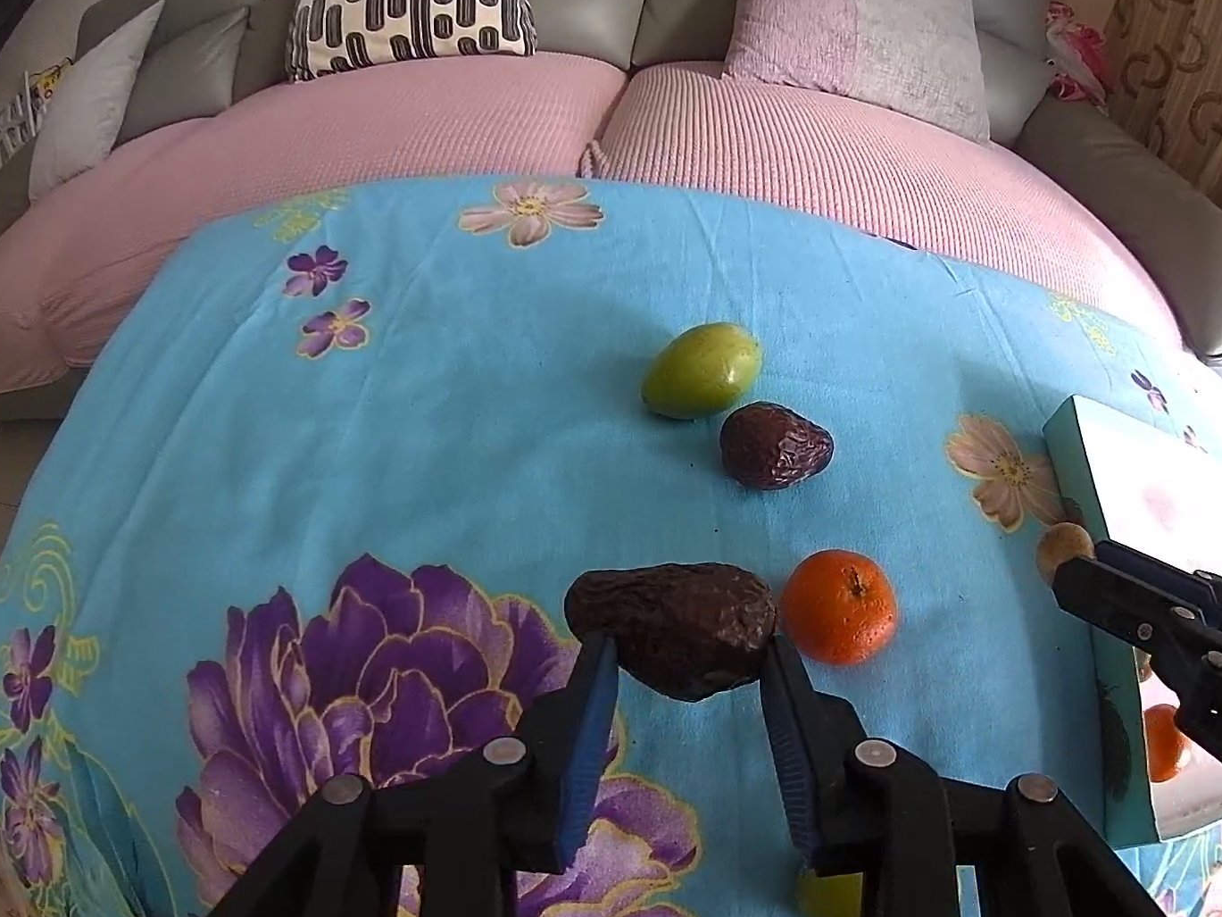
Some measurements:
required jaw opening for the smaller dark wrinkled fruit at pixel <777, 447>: 4.2 centimeters
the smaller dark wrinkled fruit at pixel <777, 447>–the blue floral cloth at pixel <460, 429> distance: 12.4 centimeters
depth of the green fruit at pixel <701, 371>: 21.1 centimeters
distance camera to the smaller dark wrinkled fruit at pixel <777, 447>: 19.8 centimeters
